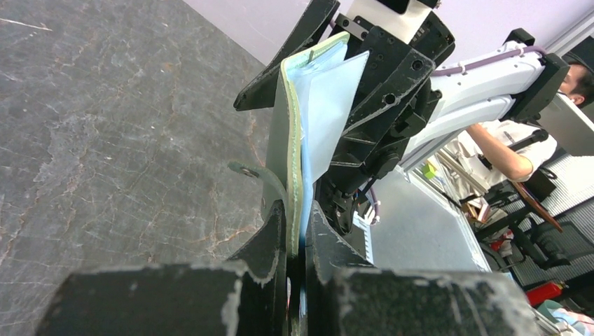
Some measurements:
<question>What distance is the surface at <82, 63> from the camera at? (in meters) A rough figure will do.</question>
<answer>roughly 0.34 m</answer>
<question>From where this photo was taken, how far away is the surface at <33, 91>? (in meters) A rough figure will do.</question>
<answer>roughly 0.28 m</answer>
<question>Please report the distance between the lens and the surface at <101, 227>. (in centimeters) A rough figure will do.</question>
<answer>roughly 24 cm</answer>
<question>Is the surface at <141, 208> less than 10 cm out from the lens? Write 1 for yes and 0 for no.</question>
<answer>0</answer>
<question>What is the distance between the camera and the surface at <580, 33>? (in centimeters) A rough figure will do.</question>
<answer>roughly 62 cm</answer>
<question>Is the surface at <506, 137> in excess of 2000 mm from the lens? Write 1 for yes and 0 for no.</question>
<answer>0</answer>
